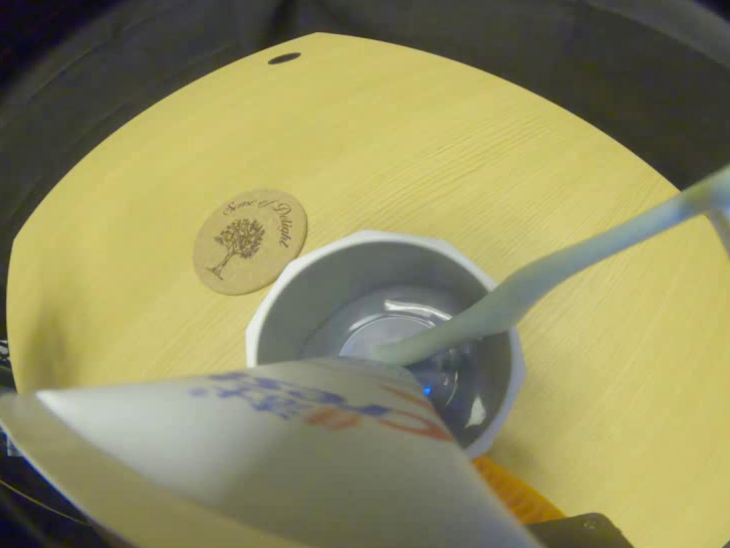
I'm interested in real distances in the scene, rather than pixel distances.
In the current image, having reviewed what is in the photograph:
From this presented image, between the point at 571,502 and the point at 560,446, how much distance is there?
42mm

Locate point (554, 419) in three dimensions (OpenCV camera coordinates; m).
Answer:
(0.104, 0.087, 0.143)

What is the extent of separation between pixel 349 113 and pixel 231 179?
13.4 centimetres

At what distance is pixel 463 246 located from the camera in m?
0.206

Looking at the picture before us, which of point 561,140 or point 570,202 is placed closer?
point 570,202

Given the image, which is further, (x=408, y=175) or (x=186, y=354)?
(x=408, y=175)

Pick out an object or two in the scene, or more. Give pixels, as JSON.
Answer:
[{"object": "cup", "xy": [382, 334]}]

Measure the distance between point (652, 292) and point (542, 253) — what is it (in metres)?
0.091

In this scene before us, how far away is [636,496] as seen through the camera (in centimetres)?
10.2

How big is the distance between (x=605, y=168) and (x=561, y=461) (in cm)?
27.5

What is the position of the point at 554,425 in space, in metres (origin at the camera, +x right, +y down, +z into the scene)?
(0.104, 0.090, 0.141)

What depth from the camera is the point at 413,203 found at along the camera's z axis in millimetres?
227

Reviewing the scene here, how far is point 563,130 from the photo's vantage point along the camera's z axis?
25.9 cm

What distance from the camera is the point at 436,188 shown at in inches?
9.13

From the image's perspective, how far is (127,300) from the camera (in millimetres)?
234

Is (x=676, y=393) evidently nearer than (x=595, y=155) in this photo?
Yes

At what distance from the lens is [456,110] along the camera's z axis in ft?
0.928

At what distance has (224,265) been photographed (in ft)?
0.739
